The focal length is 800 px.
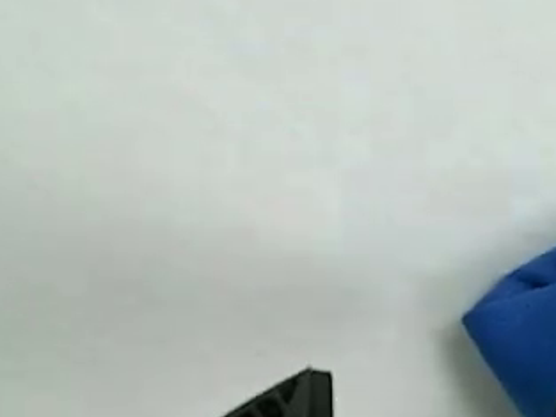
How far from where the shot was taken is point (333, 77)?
6.35 inches

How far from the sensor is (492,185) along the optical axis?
0.161m

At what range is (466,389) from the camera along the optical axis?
172 mm

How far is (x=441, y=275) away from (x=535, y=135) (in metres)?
0.035

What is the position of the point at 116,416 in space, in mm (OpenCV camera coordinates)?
(-37, 48, 187)

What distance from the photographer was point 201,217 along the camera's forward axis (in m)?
0.172

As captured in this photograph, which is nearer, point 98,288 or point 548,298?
point 548,298

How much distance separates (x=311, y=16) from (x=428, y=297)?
6.2cm

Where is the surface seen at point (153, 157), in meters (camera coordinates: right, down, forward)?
(-0.025, -0.010, 0.171)

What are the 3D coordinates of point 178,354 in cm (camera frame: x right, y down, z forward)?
(-2.2, 3.3, 18.1)

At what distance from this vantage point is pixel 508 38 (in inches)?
6.07

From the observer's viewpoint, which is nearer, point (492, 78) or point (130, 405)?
point (492, 78)

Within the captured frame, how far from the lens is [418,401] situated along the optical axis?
17.4 cm

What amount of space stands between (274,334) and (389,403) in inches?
1.19

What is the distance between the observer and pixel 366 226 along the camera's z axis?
167mm

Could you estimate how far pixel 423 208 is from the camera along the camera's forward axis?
6.47 inches

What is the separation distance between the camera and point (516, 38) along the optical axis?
0.154 metres

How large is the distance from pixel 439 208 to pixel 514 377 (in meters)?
0.038

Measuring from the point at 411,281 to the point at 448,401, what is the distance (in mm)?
30

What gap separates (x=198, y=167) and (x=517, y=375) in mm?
77
